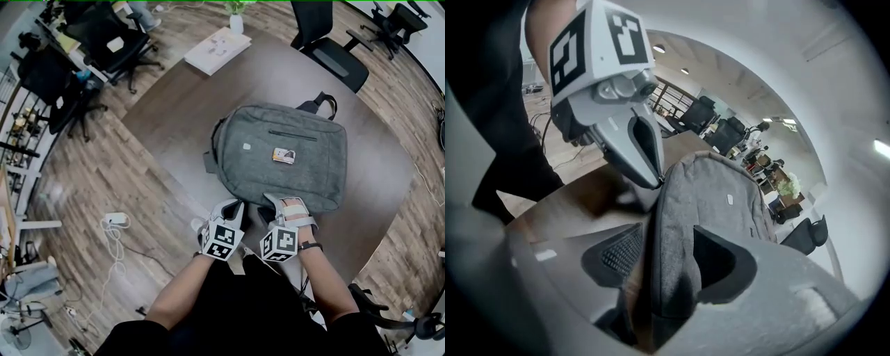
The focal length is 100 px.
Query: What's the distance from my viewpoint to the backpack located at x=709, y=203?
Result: ~0.186 m
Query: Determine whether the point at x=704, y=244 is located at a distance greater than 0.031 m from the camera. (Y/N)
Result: Y
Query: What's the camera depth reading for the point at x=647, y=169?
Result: ~0.130 m
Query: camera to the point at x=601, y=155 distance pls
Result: ~1.020 m
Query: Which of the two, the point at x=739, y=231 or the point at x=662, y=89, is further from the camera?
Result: the point at x=662, y=89
